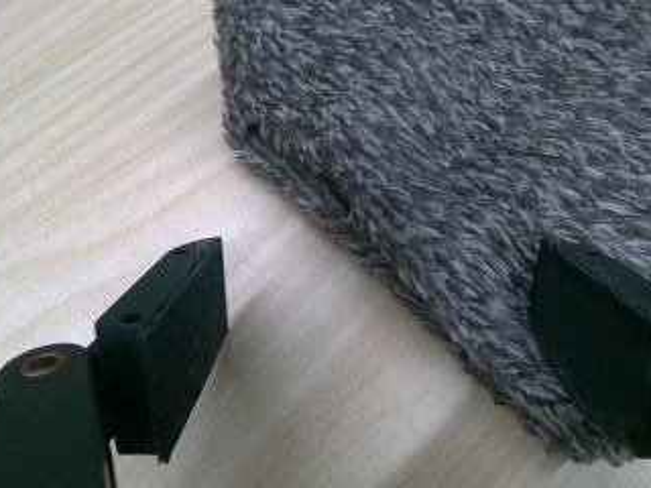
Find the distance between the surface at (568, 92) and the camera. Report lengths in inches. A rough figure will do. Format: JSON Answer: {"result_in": 4}
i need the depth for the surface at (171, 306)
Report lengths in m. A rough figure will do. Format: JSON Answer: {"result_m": 0.07}
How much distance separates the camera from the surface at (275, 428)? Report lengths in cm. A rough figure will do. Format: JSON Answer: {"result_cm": 10}
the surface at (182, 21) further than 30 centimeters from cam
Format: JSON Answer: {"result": false}
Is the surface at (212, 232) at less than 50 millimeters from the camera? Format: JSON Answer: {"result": false}
